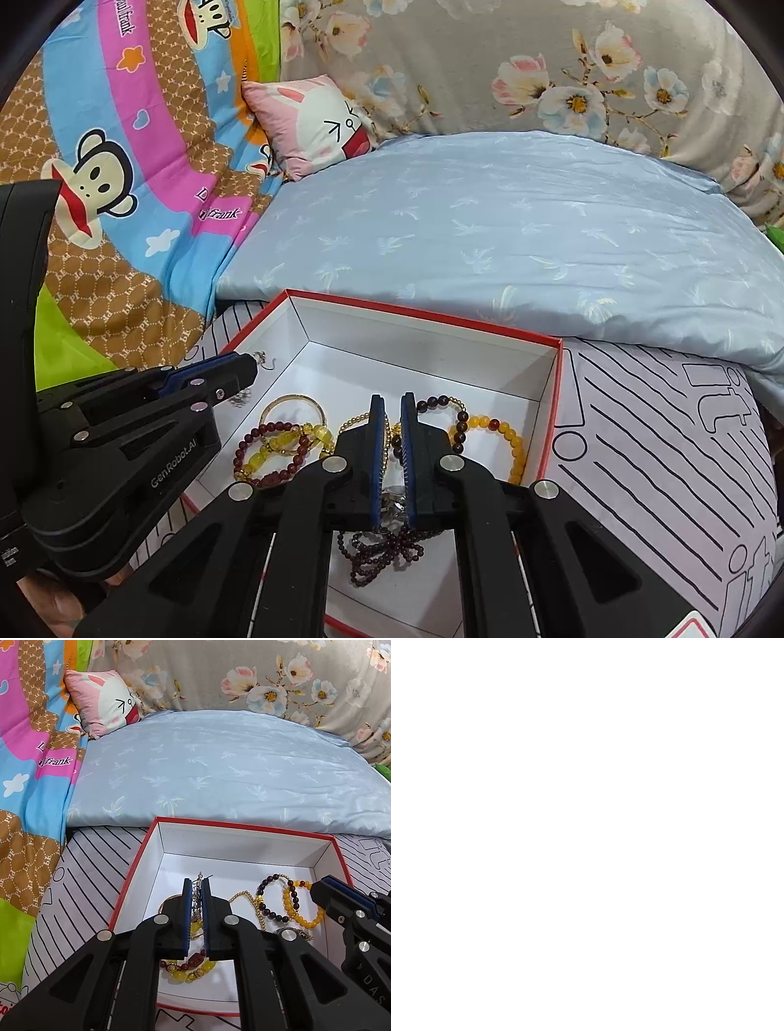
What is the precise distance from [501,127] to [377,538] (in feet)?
3.373

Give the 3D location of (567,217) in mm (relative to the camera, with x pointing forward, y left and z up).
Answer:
(350, -241, 156)

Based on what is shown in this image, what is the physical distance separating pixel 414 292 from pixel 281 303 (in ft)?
0.393

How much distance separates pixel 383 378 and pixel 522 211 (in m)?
0.305

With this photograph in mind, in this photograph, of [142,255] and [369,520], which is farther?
[142,255]

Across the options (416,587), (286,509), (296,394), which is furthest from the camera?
(296,394)

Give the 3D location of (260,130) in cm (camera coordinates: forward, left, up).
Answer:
(65.1, 37.1, 55.3)

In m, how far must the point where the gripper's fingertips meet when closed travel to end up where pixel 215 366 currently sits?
0.093

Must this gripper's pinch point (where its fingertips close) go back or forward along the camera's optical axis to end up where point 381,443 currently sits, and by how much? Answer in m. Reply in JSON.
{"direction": "back", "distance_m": 0.036}

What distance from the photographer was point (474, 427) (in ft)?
0.657

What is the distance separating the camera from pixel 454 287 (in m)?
0.268

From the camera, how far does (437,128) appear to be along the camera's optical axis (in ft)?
2.698

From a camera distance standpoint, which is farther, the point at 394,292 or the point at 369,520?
the point at 394,292

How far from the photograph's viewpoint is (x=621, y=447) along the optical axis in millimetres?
159

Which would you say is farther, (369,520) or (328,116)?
(328,116)

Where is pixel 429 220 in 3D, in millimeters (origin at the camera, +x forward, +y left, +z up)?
(379, -47, 143)

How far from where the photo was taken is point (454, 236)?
33.9 centimetres

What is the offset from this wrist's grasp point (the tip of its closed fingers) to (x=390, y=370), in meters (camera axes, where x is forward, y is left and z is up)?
(0.126, 0.004, 0.003)

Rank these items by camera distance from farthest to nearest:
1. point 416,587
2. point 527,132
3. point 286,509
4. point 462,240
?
point 527,132 → point 462,240 → point 416,587 → point 286,509

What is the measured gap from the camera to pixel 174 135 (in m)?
0.385

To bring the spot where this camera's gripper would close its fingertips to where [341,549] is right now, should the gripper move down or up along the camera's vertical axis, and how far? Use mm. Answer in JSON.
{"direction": "down", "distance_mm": 94}

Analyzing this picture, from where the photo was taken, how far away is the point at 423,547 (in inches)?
5.44

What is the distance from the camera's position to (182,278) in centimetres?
36.6

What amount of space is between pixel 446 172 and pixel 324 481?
24.19 inches

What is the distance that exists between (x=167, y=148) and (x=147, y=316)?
340 mm

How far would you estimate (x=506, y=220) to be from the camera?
357 mm

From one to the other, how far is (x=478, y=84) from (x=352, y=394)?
931 millimetres
